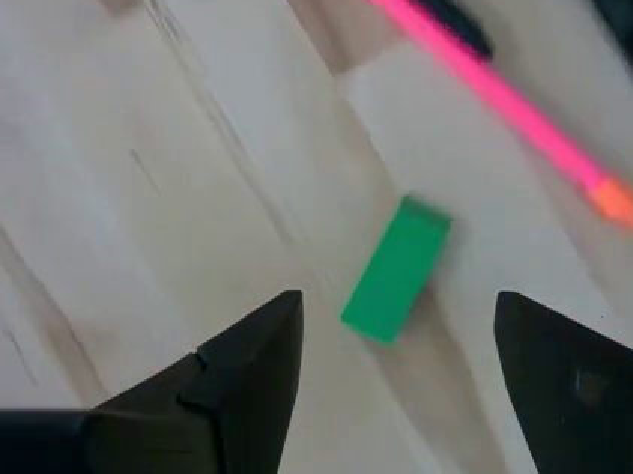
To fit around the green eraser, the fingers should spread 2 cm.
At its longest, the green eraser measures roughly 5 cm.
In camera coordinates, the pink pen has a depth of 17 cm.
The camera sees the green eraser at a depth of 17 cm.
